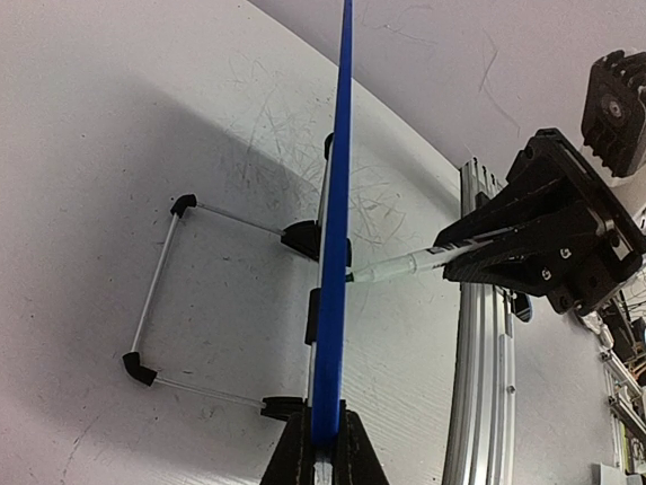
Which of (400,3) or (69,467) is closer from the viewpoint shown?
(69,467)

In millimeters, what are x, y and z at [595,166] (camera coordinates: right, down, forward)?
(145, -39, 166)

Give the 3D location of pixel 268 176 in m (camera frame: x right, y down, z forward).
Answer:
(-0.056, -0.068, 0.393)

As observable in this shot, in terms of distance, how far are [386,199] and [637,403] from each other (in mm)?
910

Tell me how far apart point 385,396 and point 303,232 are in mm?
171

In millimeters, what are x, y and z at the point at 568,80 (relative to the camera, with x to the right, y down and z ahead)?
(452, -294, 562)

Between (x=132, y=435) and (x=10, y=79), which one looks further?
(x=10, y=79)

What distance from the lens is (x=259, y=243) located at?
342 mm

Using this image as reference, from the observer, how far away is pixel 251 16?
0.568 metres

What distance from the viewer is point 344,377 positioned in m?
0.318

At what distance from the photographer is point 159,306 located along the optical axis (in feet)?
0.846

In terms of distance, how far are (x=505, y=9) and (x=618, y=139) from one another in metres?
0.554

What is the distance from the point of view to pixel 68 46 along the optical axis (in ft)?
1.035

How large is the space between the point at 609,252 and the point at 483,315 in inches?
12.68

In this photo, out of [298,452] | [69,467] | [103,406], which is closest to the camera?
[298,452]

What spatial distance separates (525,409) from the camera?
1.424 feet

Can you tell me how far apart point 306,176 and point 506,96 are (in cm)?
45.2

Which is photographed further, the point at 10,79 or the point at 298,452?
the point at 10,79

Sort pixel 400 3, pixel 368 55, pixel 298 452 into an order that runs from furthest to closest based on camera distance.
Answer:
pixel 368 55
pixel 400 3
pixel 298 452

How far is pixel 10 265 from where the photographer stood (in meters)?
0.202

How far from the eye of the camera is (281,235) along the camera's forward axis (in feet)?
1.181

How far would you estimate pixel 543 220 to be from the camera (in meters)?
0.168

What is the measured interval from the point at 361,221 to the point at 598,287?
0.294 m
